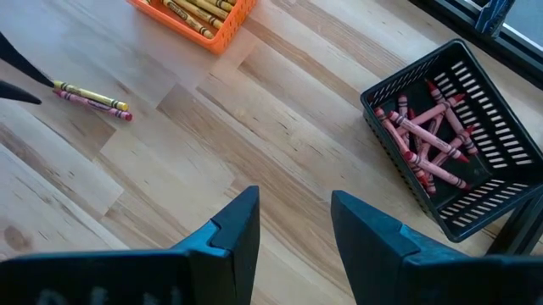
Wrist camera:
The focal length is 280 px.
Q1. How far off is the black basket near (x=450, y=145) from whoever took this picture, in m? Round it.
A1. 0.28 metres

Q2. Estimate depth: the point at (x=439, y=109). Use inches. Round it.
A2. 11 inches

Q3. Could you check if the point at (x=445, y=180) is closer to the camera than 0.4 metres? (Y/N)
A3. Y

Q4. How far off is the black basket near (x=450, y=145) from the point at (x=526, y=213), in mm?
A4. 108 millimetres

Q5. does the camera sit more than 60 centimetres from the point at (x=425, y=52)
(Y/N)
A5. N

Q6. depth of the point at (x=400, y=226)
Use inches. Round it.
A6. 3 inches

